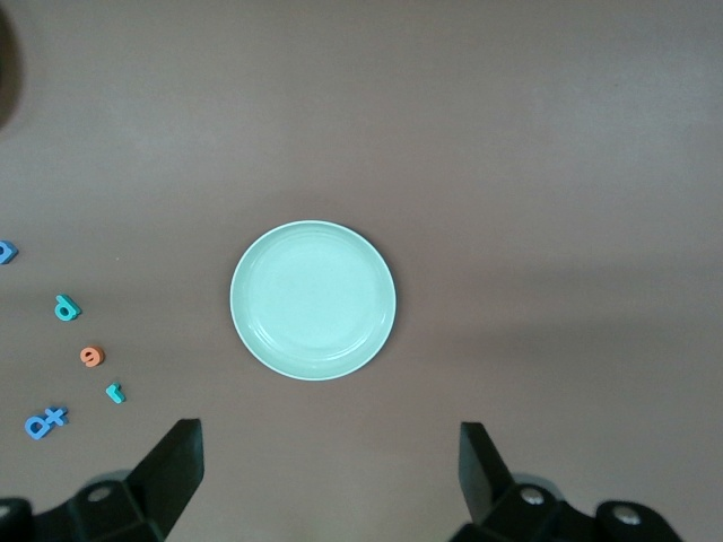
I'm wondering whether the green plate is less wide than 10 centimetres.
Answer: No
